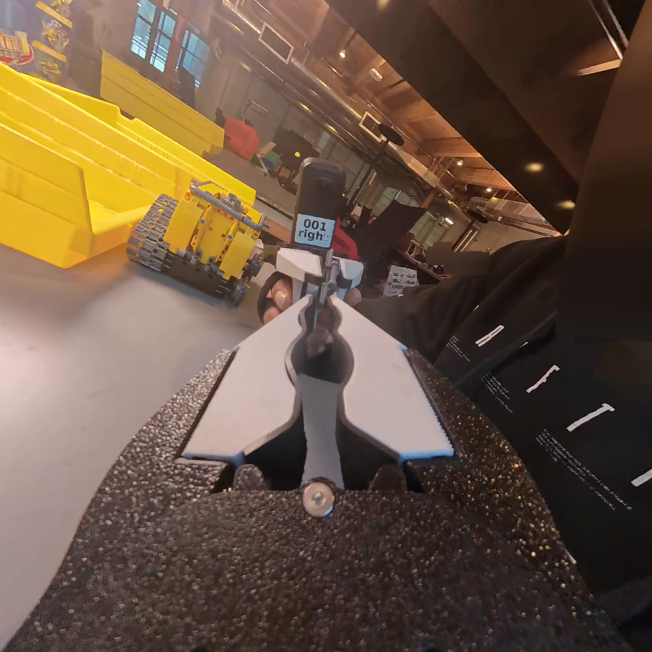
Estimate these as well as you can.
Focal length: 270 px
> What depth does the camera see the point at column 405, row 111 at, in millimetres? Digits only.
4935
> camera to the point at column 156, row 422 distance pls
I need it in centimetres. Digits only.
7.1
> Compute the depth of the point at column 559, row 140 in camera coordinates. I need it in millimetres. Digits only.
3471
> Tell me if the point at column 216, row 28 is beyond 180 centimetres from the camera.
Yes.
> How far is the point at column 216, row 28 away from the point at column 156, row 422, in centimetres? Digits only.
620.2
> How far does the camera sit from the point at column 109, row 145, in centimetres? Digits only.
36.7
